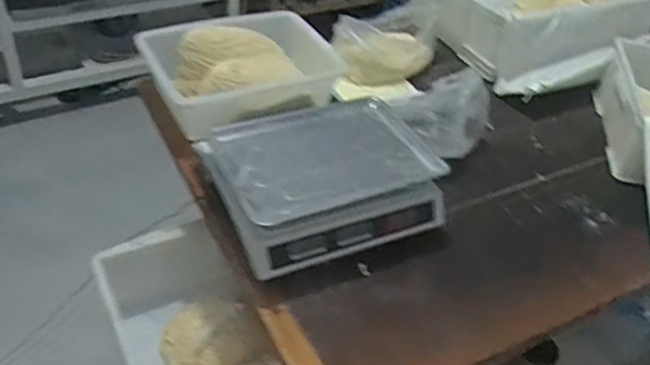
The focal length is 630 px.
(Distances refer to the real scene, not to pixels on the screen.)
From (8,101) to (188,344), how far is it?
1.66m

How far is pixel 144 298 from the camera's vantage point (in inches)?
49.73

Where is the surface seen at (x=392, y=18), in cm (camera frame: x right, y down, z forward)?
(17.0, -41.3, 157.2)

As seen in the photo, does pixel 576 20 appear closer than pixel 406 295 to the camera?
No

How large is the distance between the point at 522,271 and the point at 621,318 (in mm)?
575

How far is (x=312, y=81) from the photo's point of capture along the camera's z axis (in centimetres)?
127.1

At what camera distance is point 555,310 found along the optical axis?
0.98 metres

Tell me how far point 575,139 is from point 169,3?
185.4cm

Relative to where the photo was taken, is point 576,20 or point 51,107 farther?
point 51,107

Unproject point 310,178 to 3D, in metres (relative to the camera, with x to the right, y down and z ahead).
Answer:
(-0.023, -0.007, 1.008)

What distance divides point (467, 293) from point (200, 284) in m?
0.58

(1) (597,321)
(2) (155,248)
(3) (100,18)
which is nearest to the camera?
(2) (155,248)

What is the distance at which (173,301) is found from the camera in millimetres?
1295

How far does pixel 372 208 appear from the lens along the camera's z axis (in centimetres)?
97.1

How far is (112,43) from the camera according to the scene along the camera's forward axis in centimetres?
256.7

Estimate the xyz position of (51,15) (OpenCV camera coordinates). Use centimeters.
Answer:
(-102.9, -62.9, 235.7)

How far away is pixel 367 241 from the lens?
99.4 cm

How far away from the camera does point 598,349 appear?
1.47 metres

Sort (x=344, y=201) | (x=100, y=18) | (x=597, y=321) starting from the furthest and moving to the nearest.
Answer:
(x=100, y=18) → (x=597, y=321) → (x=344, y=201)

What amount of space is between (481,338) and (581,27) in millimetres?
906

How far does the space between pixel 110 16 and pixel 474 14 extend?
1630 mm

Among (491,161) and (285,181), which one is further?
(491,161)

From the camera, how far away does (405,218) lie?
3.346 ft
